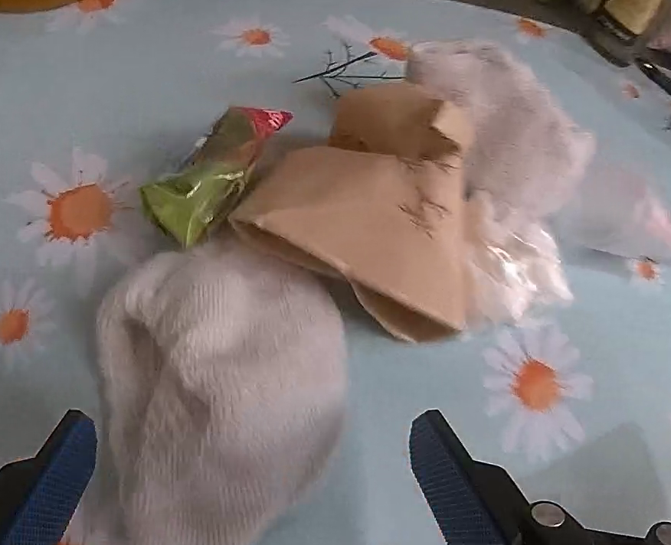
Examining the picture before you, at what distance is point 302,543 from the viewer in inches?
5.25

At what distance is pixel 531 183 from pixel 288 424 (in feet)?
0.438

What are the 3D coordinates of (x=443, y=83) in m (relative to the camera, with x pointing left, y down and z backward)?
(-0.043, -0.071, -0.167)

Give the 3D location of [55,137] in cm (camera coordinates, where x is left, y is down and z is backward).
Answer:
(12.0, -6.1, -17.4)

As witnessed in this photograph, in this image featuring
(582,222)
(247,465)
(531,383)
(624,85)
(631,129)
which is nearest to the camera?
(247,465)

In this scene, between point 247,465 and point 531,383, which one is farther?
point 531,383

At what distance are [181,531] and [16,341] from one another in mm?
90

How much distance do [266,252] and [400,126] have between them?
5.6 cm

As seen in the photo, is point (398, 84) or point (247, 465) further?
point (398, 84)

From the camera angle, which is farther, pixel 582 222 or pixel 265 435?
pixel 582 222

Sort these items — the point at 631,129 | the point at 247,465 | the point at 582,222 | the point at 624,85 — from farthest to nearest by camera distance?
the point at 624,85, the point at 631,129, the point at 582,222, the point at 247,465

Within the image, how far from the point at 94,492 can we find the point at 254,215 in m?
0.100

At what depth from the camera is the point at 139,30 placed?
21.5 cm

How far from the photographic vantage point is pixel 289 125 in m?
0.204

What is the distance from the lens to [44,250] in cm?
15.3

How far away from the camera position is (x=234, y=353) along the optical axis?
111 millimetres

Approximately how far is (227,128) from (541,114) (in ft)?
0.389

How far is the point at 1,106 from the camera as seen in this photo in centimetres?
17.5

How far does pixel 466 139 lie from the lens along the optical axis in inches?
5.73

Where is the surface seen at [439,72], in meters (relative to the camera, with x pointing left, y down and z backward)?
(-0.041, -0.075, -0.165)

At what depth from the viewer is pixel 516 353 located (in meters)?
0.182

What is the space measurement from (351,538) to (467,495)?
0.240ft

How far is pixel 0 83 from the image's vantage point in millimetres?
181
